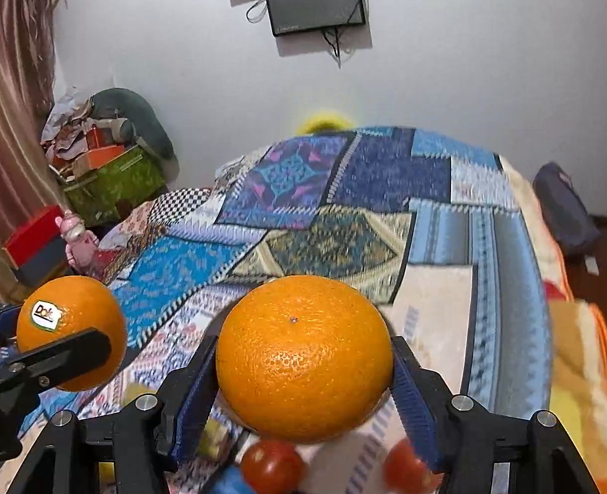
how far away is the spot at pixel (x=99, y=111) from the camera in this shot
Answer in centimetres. 133.1 cm, roughly.
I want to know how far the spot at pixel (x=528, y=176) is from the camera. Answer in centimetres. About 122.7 cm from the camera.
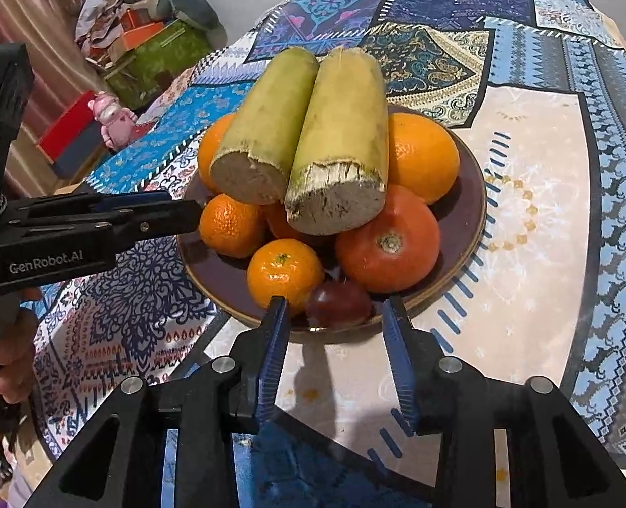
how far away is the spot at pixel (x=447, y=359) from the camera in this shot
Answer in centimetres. 7.9 cm, roughly.
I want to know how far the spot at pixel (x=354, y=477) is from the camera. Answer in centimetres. About 10.4 cm from the camera.
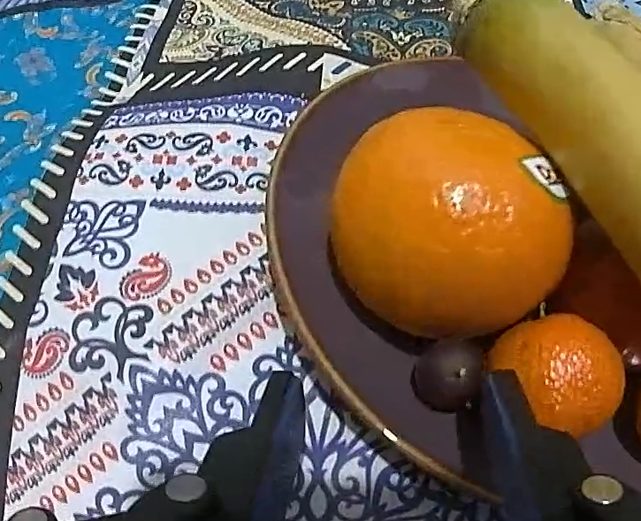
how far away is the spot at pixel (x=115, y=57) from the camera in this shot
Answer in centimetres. 24.1 cm, roughly.
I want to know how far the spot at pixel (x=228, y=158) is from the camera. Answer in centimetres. About 18.8 cm from the camera.
